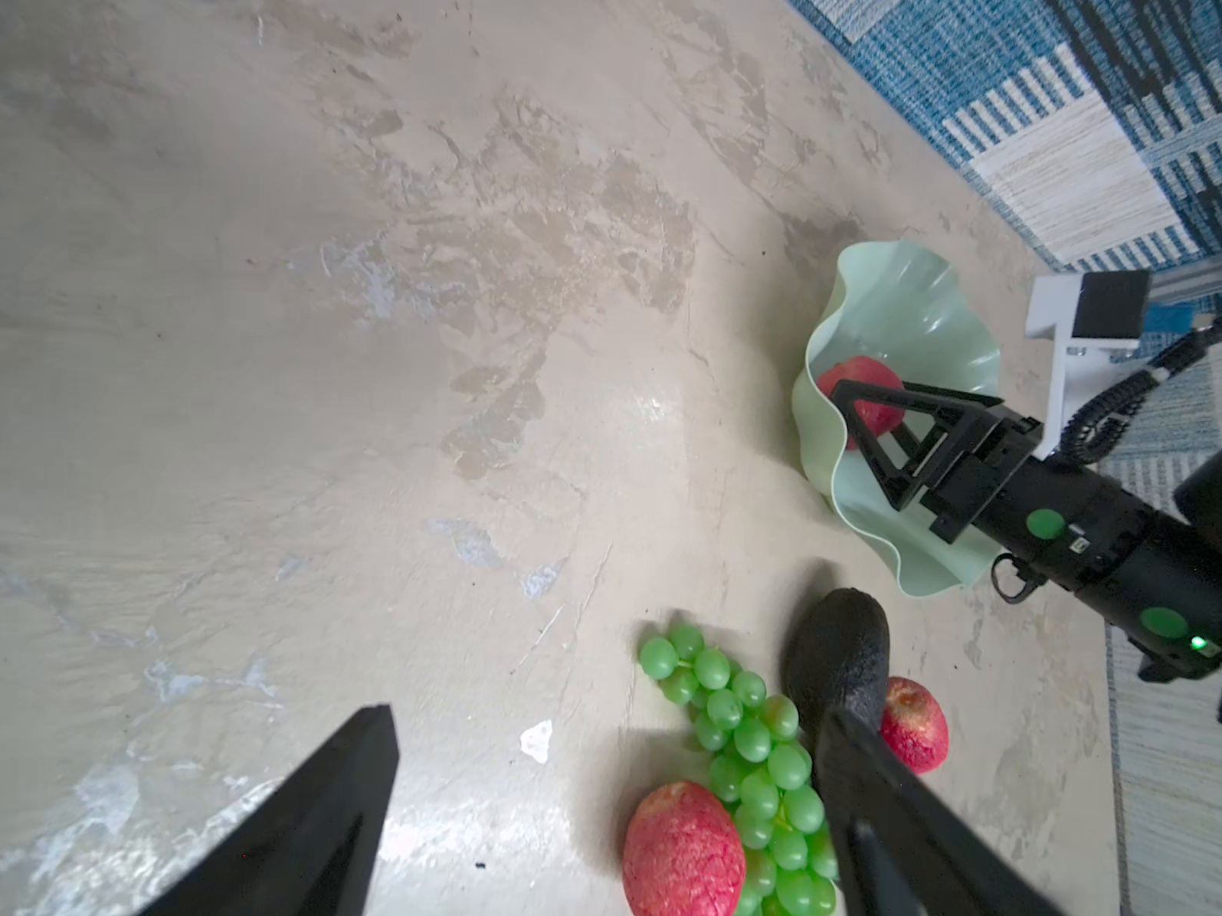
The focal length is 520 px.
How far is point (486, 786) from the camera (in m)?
0.232
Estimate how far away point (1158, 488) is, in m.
0.662
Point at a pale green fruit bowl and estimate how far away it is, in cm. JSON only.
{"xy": [900, 317], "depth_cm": 39.7}
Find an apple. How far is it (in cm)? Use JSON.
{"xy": [680, 853], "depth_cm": 22.8}
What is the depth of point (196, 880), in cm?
5.9
